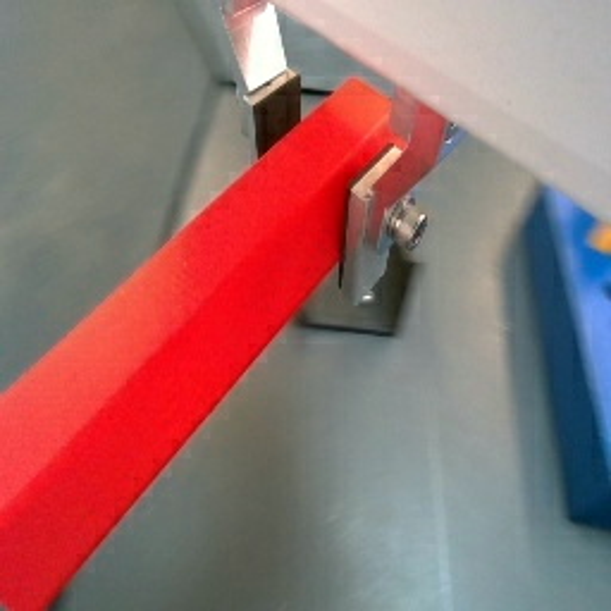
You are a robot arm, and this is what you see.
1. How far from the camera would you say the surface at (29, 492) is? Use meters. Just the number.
0.082
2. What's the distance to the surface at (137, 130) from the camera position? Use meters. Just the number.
0.374
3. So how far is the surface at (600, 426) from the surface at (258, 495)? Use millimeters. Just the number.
231
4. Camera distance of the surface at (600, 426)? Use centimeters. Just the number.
24.1
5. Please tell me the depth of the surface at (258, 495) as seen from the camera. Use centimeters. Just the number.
26.5
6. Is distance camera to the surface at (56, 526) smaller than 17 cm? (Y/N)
Y
